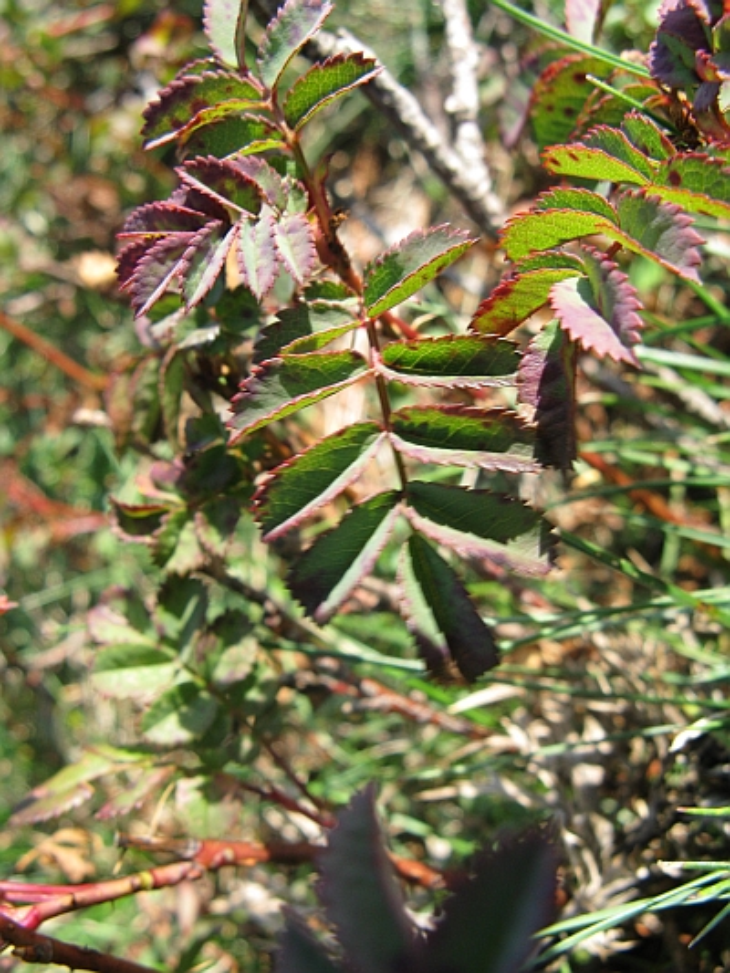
<question>I'm about to grab the green leaflet at (442, 614). How wide is it?</question>
<answer>0.8 cm.</answer>
<question>What would a ruler say the green leaflet at (442, 614) is, lengthwise?</question>
<answer>1.8 cm.</answer>
<question>Not the pixel distance, the real one: how far is the green leaflet at (442, 614) from the purple leaf at (550, 395)?</question>
<answer>3.0 cm.</answer>
